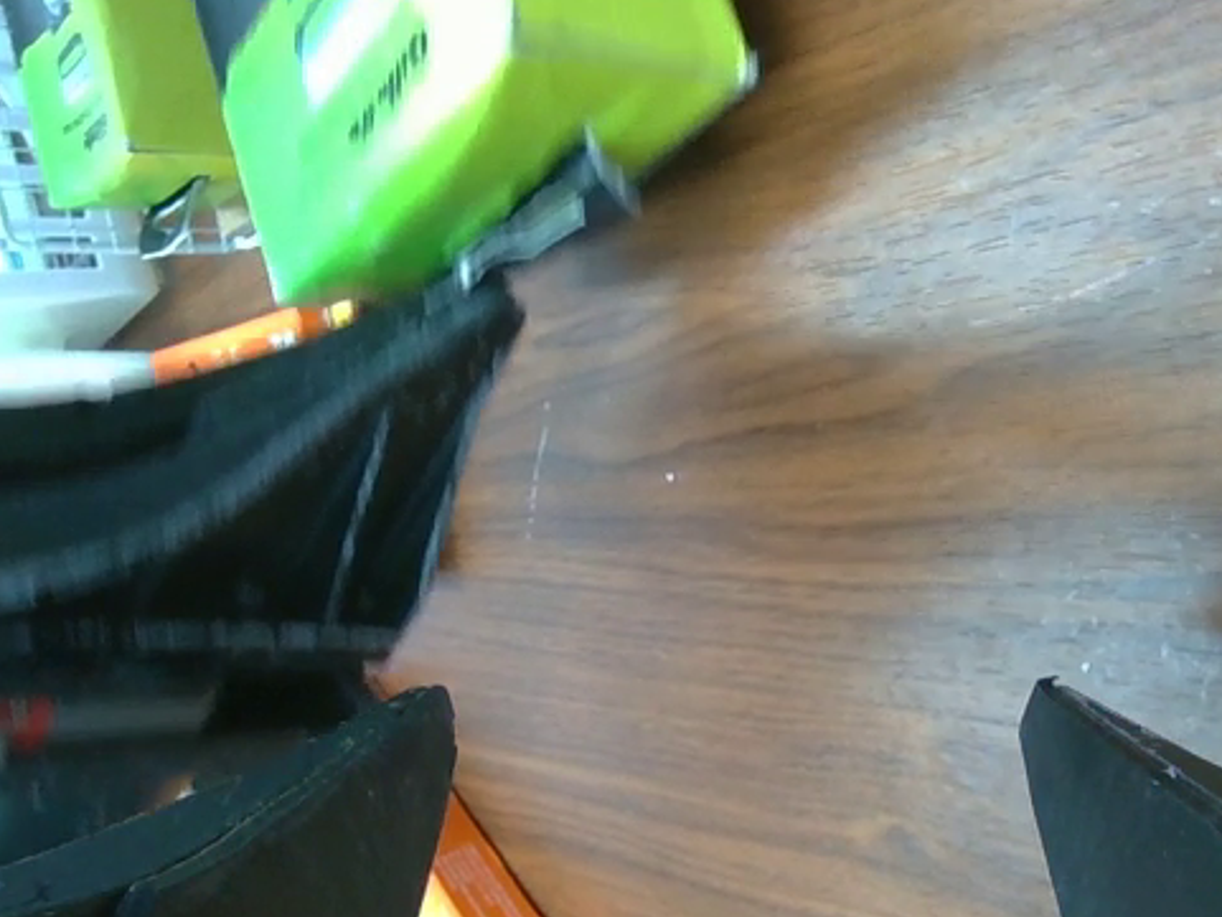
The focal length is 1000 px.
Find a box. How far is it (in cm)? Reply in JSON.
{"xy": [400, 95], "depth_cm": 16.4}
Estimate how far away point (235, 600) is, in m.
0.188
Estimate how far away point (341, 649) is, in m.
0.204
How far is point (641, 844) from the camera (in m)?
0.298
